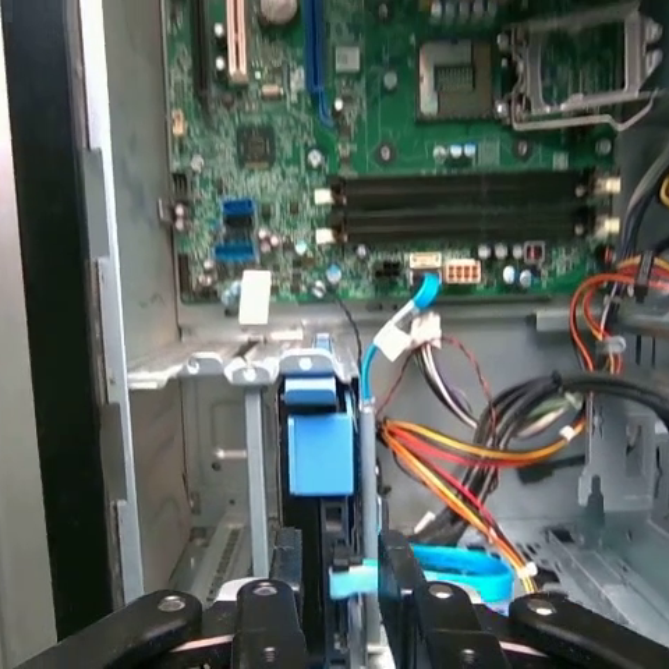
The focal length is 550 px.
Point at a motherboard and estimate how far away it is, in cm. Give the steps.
Location: (365, 145)
Opposite edges: (170, 153), (612, 153)
Size in pixels = 612 - 170 = 442 px
True size ≈ 24.3 cm
Distance from the camera = focal length × true size / size in pixels = 550 × 24.3 / 442 = 30.2 cm
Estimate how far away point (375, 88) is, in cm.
30.1
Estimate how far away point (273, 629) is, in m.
0.09
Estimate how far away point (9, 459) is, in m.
0.35
